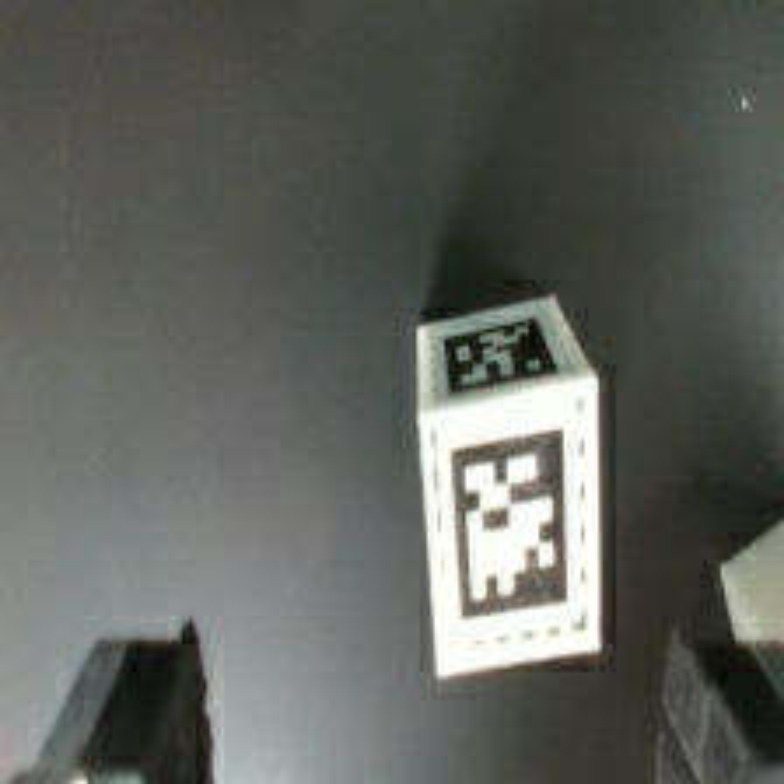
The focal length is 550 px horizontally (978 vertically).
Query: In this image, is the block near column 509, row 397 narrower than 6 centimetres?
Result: Yep
